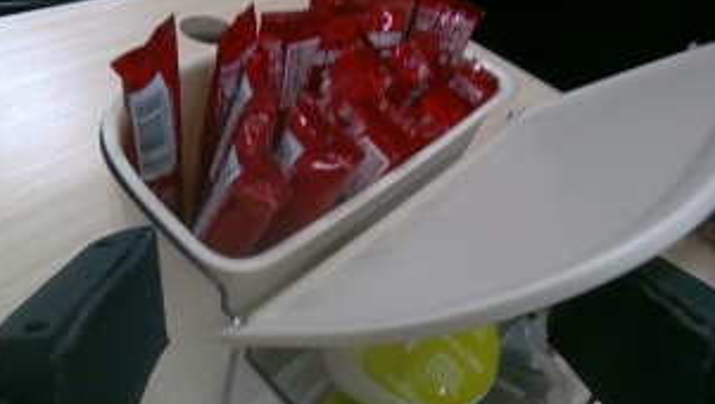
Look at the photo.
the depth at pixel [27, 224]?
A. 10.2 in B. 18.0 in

A.

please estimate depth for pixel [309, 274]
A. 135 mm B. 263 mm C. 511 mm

A.

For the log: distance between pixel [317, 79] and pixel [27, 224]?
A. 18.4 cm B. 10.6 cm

A.

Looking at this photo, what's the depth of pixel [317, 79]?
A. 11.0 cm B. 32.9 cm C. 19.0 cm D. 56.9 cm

C.

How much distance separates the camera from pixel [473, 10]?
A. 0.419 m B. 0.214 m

B.

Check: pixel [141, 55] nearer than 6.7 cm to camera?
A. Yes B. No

B.

